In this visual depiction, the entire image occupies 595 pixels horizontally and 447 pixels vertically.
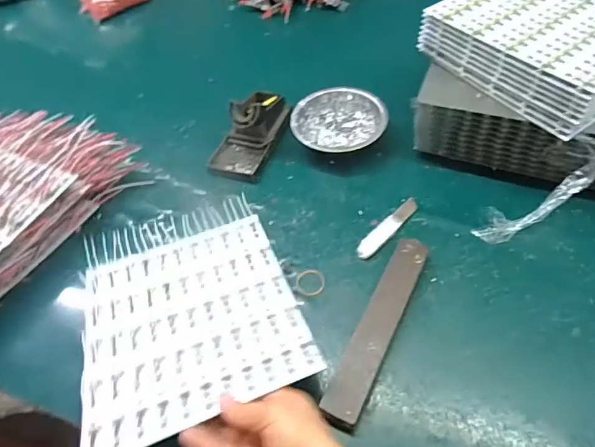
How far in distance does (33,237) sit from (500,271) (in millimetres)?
525

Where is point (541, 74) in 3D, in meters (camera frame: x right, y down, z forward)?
(0.262, -0.160, 0.470)

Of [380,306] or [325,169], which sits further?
[325,169]

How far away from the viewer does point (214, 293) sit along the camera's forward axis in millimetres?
506

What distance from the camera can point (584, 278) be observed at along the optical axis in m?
0.485

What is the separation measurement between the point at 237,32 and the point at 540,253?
0.662 m

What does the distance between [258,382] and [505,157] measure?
40.3 centimetres

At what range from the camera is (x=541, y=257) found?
1.655ft

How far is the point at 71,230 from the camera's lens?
0.602 meters

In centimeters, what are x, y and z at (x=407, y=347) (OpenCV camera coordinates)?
(10.7, 11.9, 45.4)

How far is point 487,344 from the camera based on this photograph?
1.463 ft

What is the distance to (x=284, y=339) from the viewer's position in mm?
447

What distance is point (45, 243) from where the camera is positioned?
58.7 cm

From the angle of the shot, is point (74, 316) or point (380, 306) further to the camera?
point (74, 316)

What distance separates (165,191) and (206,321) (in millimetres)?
221

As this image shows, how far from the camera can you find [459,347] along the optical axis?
448 millimetres

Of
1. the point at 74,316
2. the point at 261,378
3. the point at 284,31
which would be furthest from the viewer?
the point at 284,31

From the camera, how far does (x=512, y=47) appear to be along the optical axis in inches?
19.56

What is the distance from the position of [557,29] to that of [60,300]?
0.635 meters

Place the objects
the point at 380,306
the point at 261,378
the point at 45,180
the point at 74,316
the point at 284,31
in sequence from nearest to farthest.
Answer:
the point at 261,378 → the point at 380,306 → the point at 74,316 → the point at 45,180 → the point at 284,31

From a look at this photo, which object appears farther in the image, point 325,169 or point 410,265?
point 325,169

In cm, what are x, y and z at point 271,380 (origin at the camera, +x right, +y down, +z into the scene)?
(-2.0, 13.3, 41.8)

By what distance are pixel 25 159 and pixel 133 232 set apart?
16.1 centimetres
